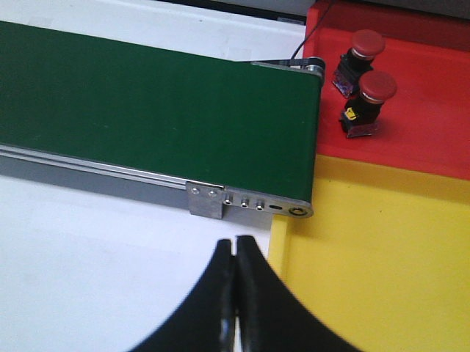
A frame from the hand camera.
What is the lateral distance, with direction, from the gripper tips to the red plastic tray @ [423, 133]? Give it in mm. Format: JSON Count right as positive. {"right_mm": 225}
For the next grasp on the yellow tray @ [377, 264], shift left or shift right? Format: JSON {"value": "right"}
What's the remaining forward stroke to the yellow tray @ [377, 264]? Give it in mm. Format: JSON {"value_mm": 205}
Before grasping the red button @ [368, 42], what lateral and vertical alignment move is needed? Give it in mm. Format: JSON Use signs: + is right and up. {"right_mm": 146, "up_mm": 59}
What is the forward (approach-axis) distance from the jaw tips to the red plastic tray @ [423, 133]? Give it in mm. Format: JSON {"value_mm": 330}
